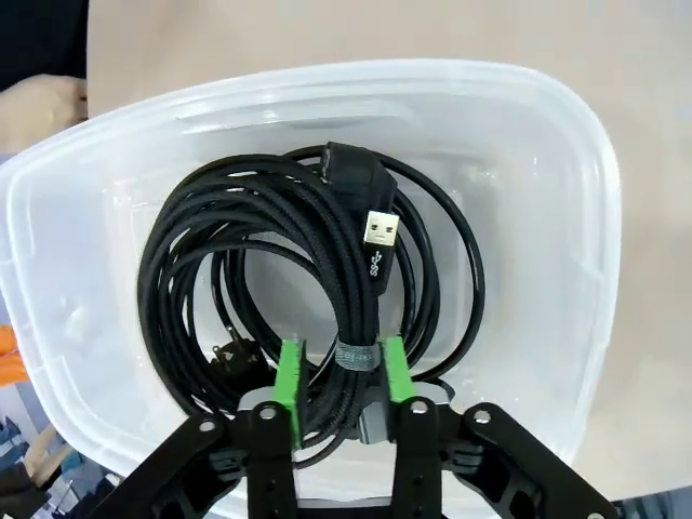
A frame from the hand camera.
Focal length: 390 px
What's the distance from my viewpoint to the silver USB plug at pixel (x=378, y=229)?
roughly 17.5 centimetres
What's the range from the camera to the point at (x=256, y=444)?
roughly 9.2 centimetres
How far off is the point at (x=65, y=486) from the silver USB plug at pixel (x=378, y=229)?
roughly 376.3 centimetres
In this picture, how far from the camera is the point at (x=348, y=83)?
roughly 11.2 centimetres
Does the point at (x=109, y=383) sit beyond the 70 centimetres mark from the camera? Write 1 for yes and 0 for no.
0
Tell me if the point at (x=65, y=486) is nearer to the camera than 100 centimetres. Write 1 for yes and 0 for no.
0
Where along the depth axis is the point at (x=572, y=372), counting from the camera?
roughly 12.3 centimetres
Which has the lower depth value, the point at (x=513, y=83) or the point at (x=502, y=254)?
the point at (x=513, y=83)
